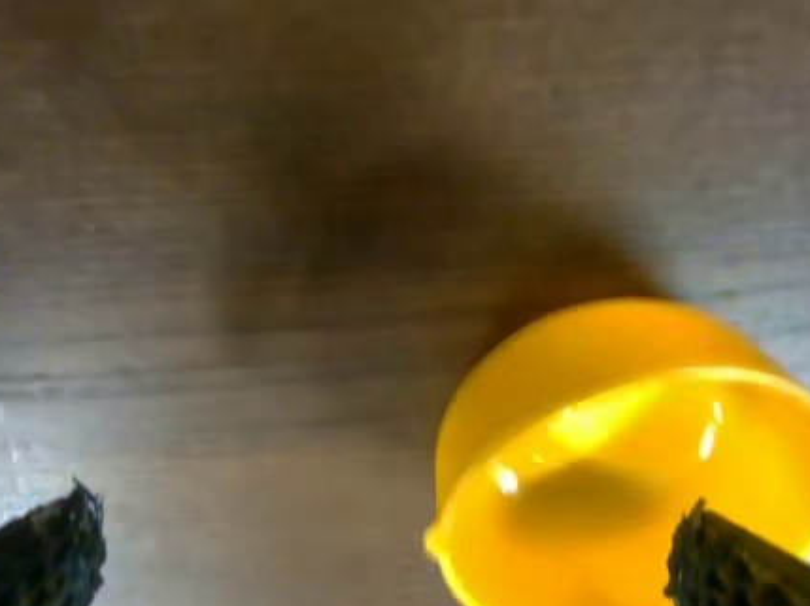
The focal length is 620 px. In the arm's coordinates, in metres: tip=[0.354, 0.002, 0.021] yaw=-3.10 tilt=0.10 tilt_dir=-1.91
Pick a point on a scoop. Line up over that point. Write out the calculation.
Scoop: pixel (644, 472)
Where the gripper would land: (387, 428)
Offset right in the picture ≈ 0.053 m
Offset up in the picture ≈ -0.007 m
Picture right, in the arm's axes = (cos(yaw), sin(yaw)) = (cos(-3.10), sin(-3.10)) = (-0.999, -0.042)
Picture up, in the arm's axes = (-sin(yaw), cos(yaw)) = (0.042, -0.999)
Move = offset right · picture right + offset up · picture up = 0.053 · (-0.999, -0.042) + (-0.007) · (0.042, -0.999) = (-0.053, 0.005) m
Goal = tip + move = (0.354, 0.002) + (-0.053, 0.005) = (0.301, 0.007) m
Length of the move = √((-0.053)² + 0.005²) = 0.053 m
Lined up before the move (within 0.02 m)? 0.053 ≥ 0.02, so no
